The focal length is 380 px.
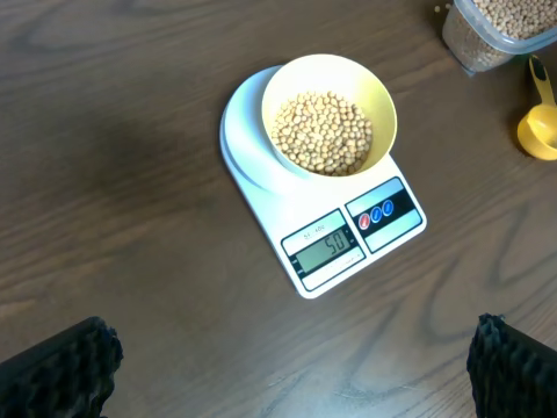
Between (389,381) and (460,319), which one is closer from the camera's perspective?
(389,381)

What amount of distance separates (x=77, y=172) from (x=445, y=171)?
15.12 inches

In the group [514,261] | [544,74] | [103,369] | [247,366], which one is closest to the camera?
[103,369]

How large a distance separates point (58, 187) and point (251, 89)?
20.6 cm

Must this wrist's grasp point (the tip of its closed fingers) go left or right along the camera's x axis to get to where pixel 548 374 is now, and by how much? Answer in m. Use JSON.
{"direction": "right", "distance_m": 0.048}

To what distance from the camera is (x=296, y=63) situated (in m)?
0.333

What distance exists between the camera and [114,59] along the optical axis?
1.346ft

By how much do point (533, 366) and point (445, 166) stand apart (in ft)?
1.237

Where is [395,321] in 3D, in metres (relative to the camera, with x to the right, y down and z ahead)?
(0.115, 0.110, 0.364)

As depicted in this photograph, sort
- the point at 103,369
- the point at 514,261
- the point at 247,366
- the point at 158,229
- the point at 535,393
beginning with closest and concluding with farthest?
the point at 535,393
the point at 103,369
the point at 247,366
the point at 158,229
the point at 514,261

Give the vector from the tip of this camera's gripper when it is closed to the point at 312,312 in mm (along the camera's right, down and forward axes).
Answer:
(29, 65, 263)

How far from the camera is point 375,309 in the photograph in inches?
14.36

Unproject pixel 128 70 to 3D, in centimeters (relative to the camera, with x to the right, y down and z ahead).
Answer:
(-15.9, -14.8, 40.8)

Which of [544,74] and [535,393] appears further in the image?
[544,74]

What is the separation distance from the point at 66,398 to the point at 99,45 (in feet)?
1.385

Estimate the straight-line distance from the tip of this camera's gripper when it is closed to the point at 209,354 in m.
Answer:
0.270

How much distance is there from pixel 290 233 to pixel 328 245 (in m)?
0.039

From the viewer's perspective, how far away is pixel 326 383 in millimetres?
342

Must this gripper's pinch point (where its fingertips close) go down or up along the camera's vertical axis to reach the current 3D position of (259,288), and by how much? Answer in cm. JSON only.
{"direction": "down", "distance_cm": 4.2}

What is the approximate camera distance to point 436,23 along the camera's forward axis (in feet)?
1.549

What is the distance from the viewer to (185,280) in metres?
0.355

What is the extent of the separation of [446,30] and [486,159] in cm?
16.8

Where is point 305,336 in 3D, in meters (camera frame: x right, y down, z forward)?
(0.026, 0.119, 0.351)

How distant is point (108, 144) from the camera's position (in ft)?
1.259

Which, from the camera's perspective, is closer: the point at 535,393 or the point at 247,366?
the point at 535,393

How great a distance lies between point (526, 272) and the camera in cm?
39.2

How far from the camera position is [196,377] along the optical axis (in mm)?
333
